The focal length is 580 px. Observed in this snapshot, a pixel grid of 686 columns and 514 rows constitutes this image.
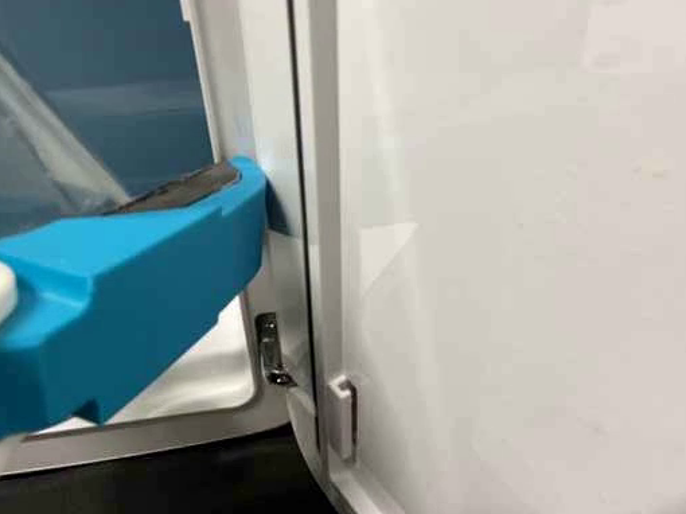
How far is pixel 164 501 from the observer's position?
0.764 feet

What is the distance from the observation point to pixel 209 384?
0.804 ft

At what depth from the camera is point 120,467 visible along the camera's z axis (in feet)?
0.807

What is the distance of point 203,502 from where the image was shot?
0.232 m

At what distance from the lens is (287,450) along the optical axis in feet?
0.826

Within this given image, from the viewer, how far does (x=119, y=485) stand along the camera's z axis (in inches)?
9.43

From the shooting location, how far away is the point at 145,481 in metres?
0.241
